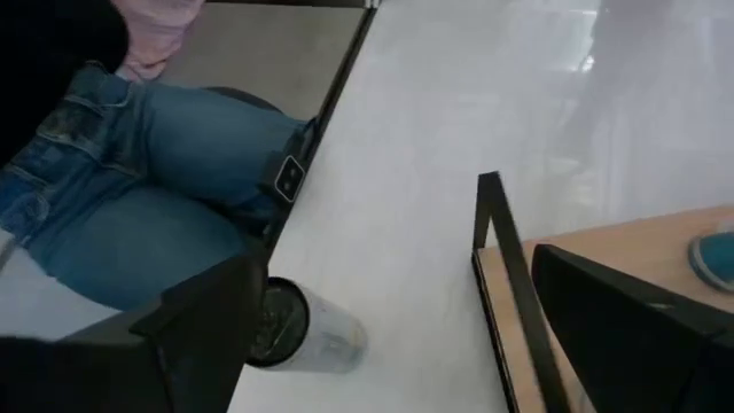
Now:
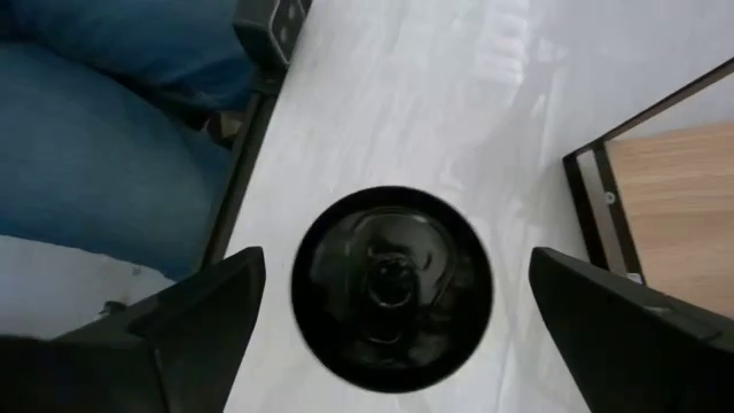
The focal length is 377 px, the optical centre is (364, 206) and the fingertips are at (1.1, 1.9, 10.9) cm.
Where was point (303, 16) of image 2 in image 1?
[302, 173]
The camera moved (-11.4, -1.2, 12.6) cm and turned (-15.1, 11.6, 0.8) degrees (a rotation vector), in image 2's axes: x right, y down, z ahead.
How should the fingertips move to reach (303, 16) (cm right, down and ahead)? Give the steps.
In image 1: (302, 173)
Lens distortion: small
Corrected for the turn = (302, 173) rotated by (15.1, -11.6, -0.8) degrees = (211, 64)
Shift in x = 211 − 303 = -92 px
Pixels from centre = 211 − 364 = -153 px
Depth = (focal length × move right − pixels from centre × move ahead) ÷ shift = (377 × (-11.4) − (-153) × 12.6) ÷ (-92) = (-4297.8 − (-1927.8)) ÷ (-92) = -2370 ÷ (-92) = 25.8 cm
Right of the camera = (x − centre x) × depth ÷ focal length = (303 − 364) × 25.8 ÷ 377 = -4.2 cm
Down from the camera = (y − centre y) × depth ÷ focal length = (16 − 206) × 25.8 ÷ 377 = -13.0 cm
From the fingertips = (right, down, depth) − fingertips = (-4.2, -13.0, 25.8) − (1.1, 1.9, 10.9) = (-5.3, -14.9, 14.9) cm
Between the fingers? no
